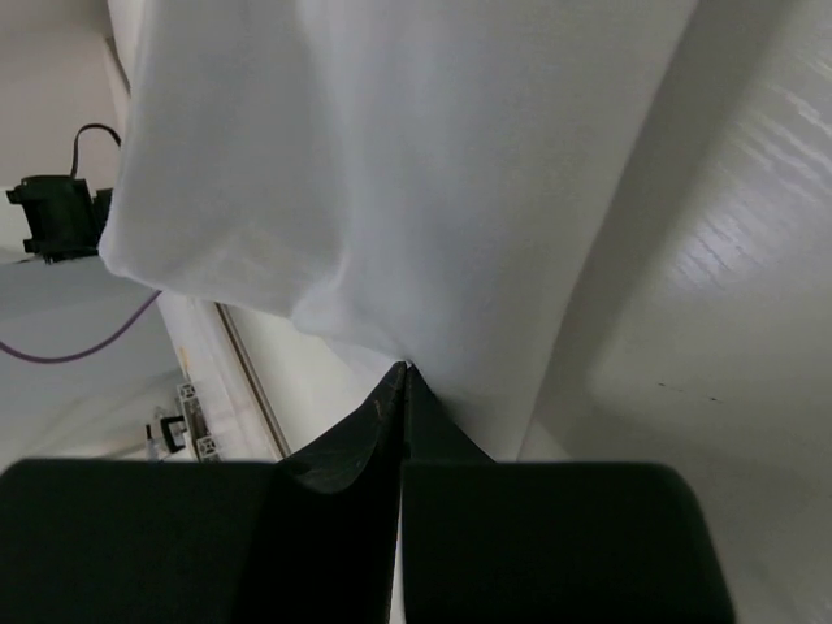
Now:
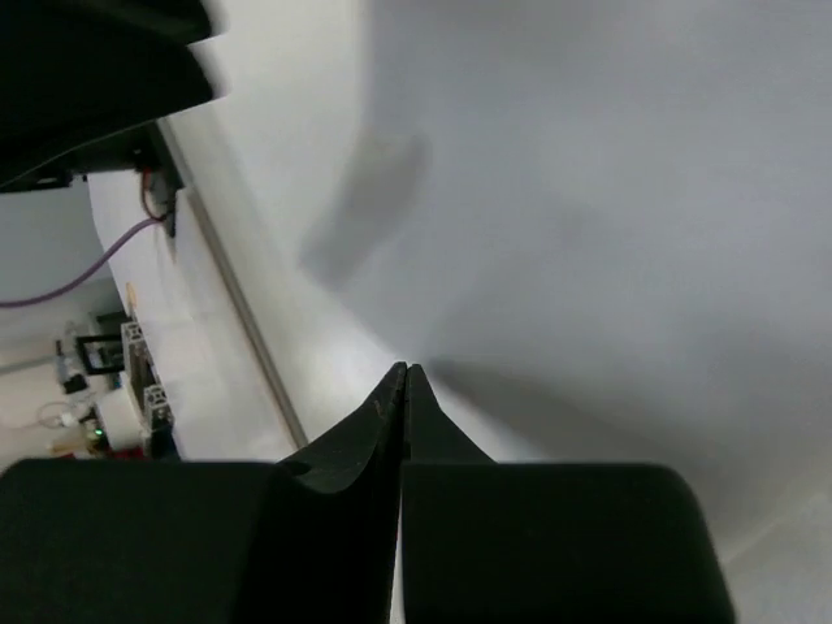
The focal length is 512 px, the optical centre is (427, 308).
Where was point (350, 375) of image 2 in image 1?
[282, 348]
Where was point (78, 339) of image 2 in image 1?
[163, 421]
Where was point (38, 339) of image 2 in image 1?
[133, 427]
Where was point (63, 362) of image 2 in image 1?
[153, 445]
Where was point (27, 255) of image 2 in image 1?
[122, 350]
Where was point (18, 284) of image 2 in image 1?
[115, 376]
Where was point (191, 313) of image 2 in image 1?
[210, 350]
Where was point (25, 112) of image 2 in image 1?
out of view
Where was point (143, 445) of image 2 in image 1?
hidden
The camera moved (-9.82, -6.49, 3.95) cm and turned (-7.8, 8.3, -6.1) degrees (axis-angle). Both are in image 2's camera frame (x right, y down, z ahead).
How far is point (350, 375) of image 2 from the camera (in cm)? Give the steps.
Match in image 1: (282, 348)
Lens distortion: small
Without the rotation = (282, 348) rotated by (7.8, -8.3, 6.1) degrees = (198, 258)
Parallax in x = 198 − 350 = -152 px
Pixels from centre = 198 − 427 = -229 px
Depth = (focal length × move right − pixels from centre × move ahead) / parallax = (512 × (-9.82) − (-229) × 3.95) / (-152) = (-5027.84 − (-904.55)) / (-152) = -4123.29 / (-152) = 27.1 cm
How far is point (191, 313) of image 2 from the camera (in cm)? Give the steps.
Match in image 1: (210, 350)
Lens distortion: small
Without the rotation = (210, 350) rotated by (7.8, -8.3, 6.1) degrees = (116, 251)
Parallax in x = 116 − 191 = -75 px
Pixels from centre = 116 − 427 = -311 px
Depth = (focal length × move right − pixels from centre × move ahead) / parallax = (512 × (-9.82) − (-311) × 3.95) / (-75) = (-5027.84 − (-1228.45)) / (-75) = -3799.39 / (-75) = 50.7 cm
